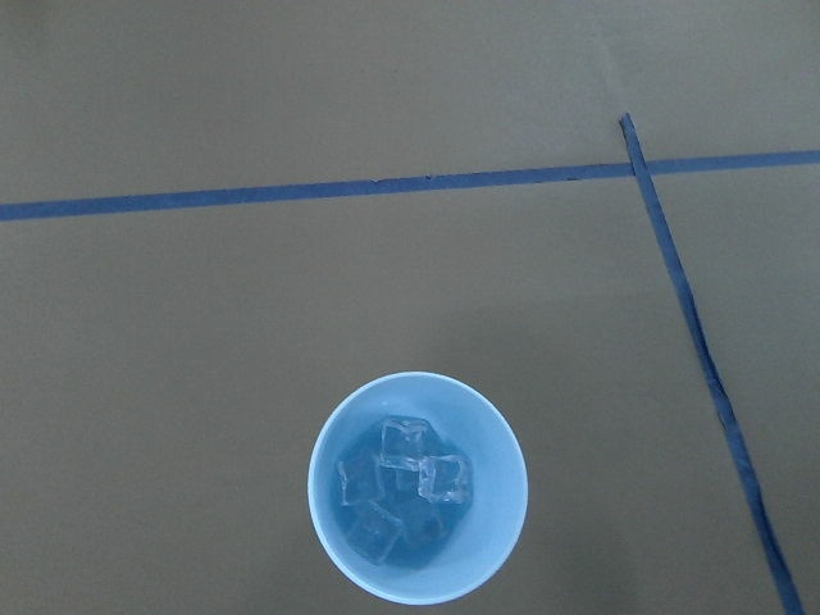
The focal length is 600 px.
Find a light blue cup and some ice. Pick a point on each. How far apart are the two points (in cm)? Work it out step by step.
Light blue cup: at (465, 419), depth ≈ 24.2 cm
Ice: at (442, 474), depth ≈ 26.3 cm
Offset across the image ≈ 2.9 cm
Depth offset = 26.3 - 24.2 = 2.1 cm
Distance = √(offset across the image² + depth offset²) = √(2.9² + 2.1²) = 3.6 cm
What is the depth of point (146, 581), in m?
0.261
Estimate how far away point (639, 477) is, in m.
0.303
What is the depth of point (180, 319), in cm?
30.4
